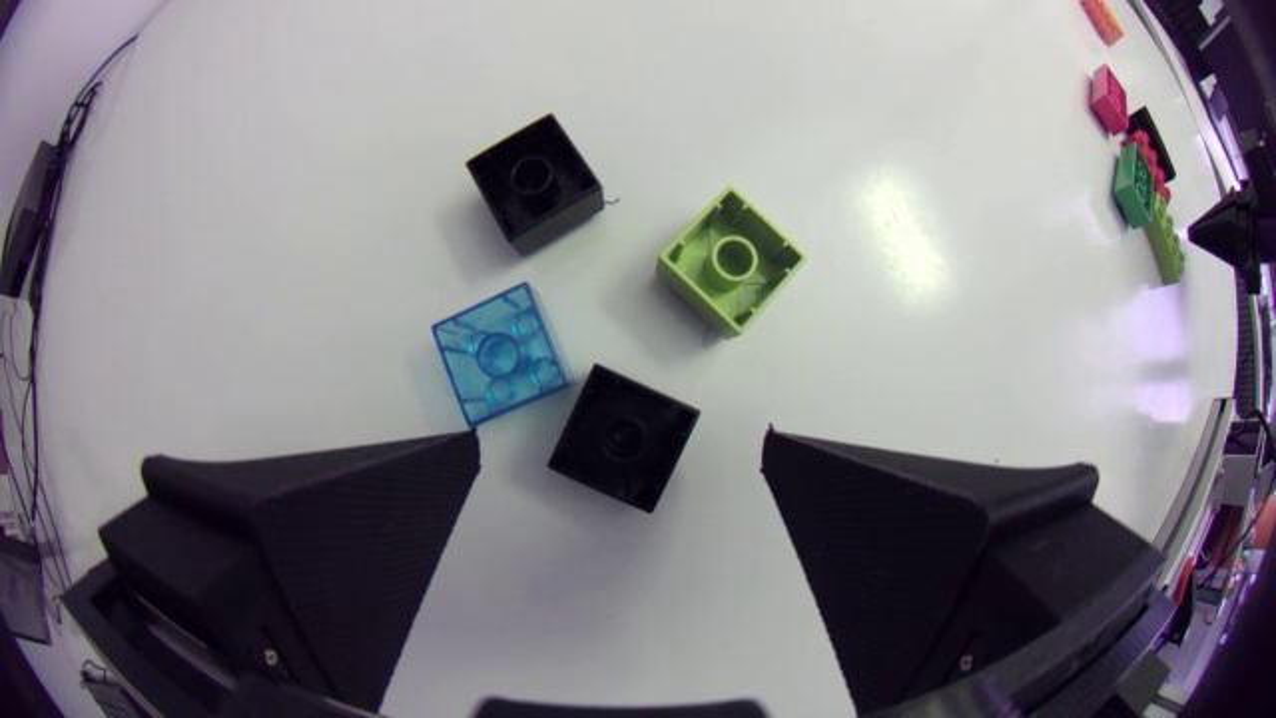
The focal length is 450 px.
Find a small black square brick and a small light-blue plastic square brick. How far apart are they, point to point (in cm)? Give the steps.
Small black square brick: pixel (627, 431), depth: about 12.1 cm
Small light-blue plastic square brick: pixel (507, 371), depth: about 12.3 cm
Offset in the image plane: about 3.7 cm
Depth offset = 12.3 - 12.1 = 0.2 cm
Distance = sqrt(offset in the image plane^2 + depth offset^2) = sqrt(3.7^2 + 0.2^2) = 3.7 cm
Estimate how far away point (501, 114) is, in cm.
15.4
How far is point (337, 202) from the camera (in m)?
0.152
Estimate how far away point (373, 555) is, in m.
0.061
